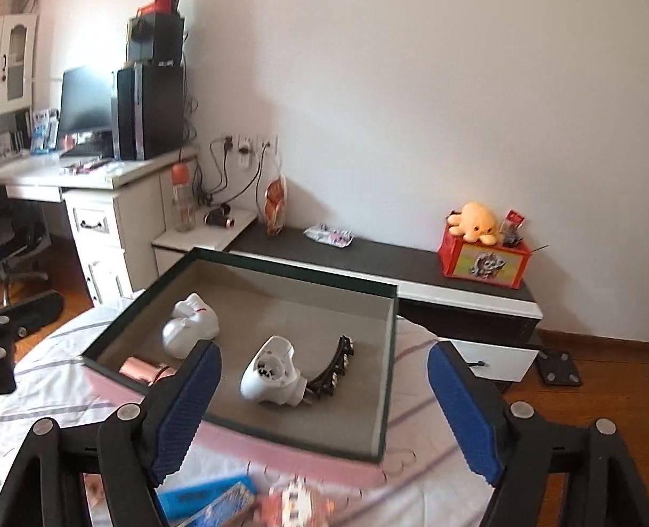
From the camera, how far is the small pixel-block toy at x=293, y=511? 18.7 cm
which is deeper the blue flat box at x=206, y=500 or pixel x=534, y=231 pixel x=534, y=231
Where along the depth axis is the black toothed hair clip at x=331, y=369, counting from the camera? 32.6 cm
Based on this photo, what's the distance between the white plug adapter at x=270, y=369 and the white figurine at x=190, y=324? 10.7 cm
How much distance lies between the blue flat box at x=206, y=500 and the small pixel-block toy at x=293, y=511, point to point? 6.9 cm
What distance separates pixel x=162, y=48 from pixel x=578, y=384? 234.2 cm
